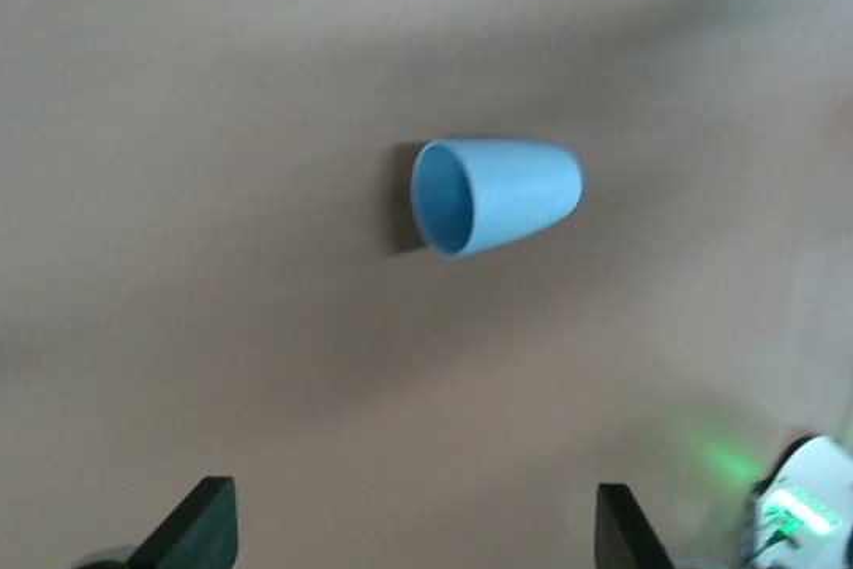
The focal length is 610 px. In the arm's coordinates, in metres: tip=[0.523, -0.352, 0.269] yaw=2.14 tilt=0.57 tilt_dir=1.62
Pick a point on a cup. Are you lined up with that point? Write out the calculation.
Cup: at (496, 195)
Where the gripper would land: (231, 258)
Error right in the picture ≈ 0.155 m
Error up in the picture ≈ 0.033 m
Picture right, in the arm's axes = (cos(yaw), sin(yaw)) = (cos(2.14), sin(2.14)) = (-0.539, 0.842)
Picture up, in the arm's axes = (-sin(yaw), cos(yaw)) = (-0.842, -0.539)
Move = error right * picture right + error up * picture up = 0.155 * (-0.539, 0.842) + 0.033 * (-0.842, -0.539) = (-0.111, 0.113) m
New position = tip + move = (0.523, -0.352) + (-0.111, 0.113) = (0.412, -0.239) m
Distance to move = sqrt((-0.111)^2 + 0.113^2) = 0.158 m
Lined up (within 0.02 m)? 0.158 >= 0.02, so no
